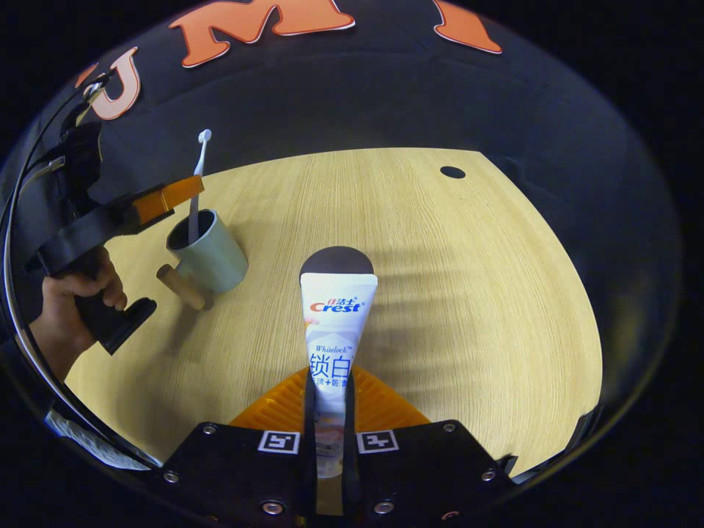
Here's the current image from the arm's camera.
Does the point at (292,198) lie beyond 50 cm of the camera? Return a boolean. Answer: false
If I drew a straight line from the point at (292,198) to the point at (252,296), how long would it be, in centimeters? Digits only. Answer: 20.0
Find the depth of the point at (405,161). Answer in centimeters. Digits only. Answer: 42.0
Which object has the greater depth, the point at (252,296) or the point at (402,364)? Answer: point at (252,296)
